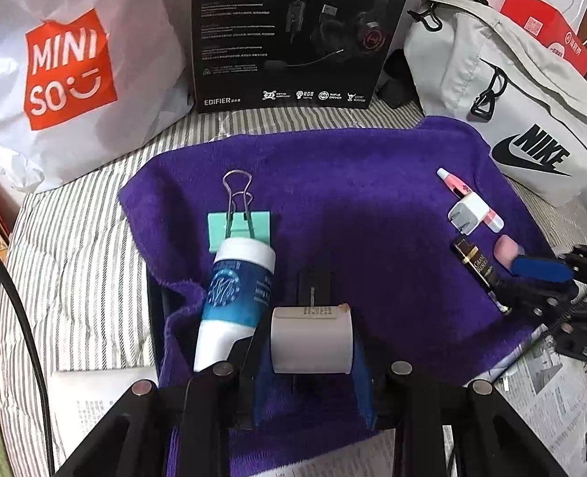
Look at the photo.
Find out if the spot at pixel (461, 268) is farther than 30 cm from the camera Nope
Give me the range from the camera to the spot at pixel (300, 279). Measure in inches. 6.5 in
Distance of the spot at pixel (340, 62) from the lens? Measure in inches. 9.8 in
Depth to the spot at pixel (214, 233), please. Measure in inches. 6.9 in
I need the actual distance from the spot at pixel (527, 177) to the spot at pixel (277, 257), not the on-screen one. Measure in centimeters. 34.5 cm
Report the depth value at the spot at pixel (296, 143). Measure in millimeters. 208 mm
